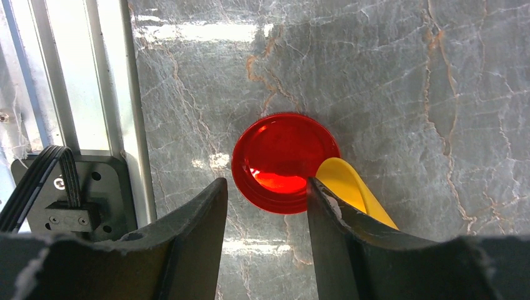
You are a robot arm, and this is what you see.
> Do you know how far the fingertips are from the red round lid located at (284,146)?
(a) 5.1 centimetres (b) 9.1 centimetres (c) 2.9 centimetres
c
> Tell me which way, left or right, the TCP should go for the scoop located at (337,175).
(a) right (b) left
a
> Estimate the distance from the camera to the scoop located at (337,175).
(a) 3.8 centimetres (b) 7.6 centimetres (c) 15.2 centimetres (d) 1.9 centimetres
c
